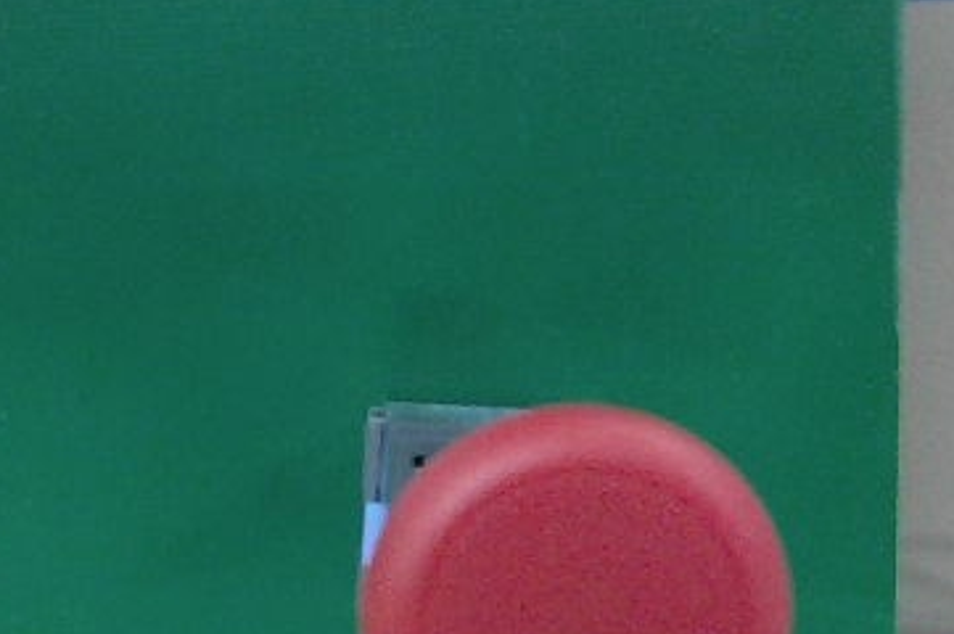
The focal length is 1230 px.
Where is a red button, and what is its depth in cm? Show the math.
Location: (580, 593)
Edges: (360, 616), (791, 616)
Size in pixels = 791 - 360 = 431 px
Physical size ~ 5.3 cm
Distance from the camera = focal length * physical size / size in pixels = 1230 * 5.3 / 431 = 15.1 cm
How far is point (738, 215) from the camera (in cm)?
17.4
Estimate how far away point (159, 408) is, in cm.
17.8
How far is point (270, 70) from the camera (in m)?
0.171
